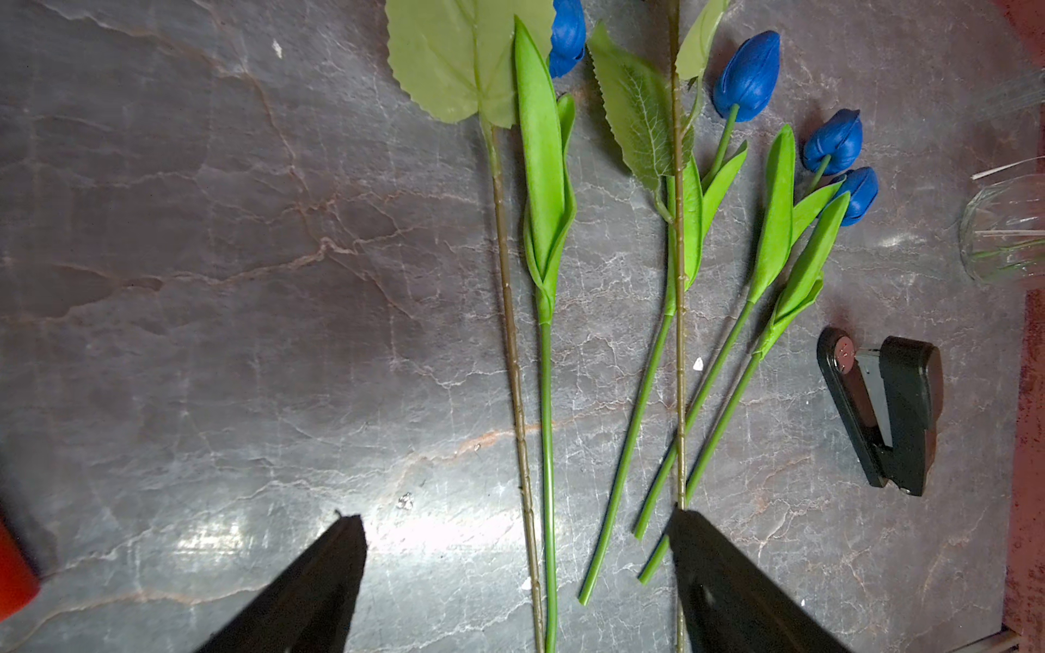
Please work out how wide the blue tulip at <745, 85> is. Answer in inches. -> 1.2 inches.
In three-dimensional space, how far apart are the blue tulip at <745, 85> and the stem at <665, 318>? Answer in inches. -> 5.5 inches.
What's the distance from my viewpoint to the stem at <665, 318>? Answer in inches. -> 8.6 inches.
